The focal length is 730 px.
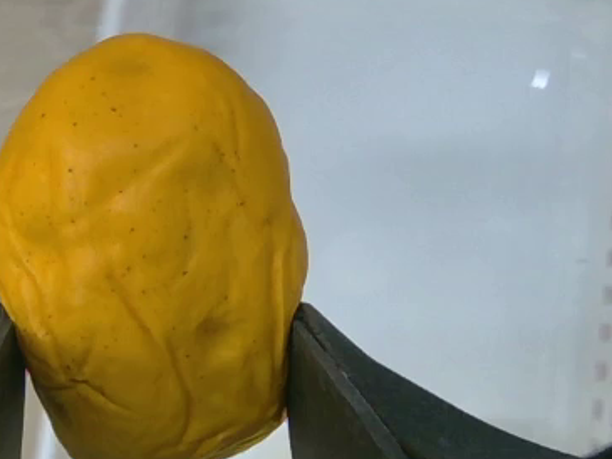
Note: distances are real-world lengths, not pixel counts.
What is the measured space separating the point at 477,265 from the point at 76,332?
0.785ft

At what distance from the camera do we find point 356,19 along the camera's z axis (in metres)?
0.339

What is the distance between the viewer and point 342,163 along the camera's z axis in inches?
13.14

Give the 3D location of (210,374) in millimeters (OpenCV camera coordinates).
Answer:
(-17, 25, 127)

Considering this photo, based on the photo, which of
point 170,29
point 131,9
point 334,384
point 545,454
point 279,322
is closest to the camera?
point 545,454

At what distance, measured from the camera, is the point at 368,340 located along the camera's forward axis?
329 mm

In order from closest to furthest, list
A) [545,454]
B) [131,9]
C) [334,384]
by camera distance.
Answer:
1. [545,454]
2. [334,384]
3. [131,9]

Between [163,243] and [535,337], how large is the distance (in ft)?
0.800

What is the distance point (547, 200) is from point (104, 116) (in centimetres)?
25.3

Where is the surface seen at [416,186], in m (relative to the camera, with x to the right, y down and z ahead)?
(0.047, -0.019, 0.333)

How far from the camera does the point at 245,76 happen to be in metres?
0.337

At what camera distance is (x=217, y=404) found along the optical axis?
0.128m

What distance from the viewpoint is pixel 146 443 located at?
0.125m

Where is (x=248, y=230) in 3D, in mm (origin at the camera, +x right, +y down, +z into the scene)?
(-10, 0, 129)

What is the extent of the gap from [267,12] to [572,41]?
0.133 m

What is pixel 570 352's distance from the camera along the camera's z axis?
329 mm

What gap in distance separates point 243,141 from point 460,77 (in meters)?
0.228

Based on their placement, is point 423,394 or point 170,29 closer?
point 423,394

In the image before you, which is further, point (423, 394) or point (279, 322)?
point (279, 322)

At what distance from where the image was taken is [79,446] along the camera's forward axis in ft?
0.415

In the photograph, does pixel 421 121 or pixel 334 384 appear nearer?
pixel 334 384

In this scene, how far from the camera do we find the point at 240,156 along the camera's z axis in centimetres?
12.9
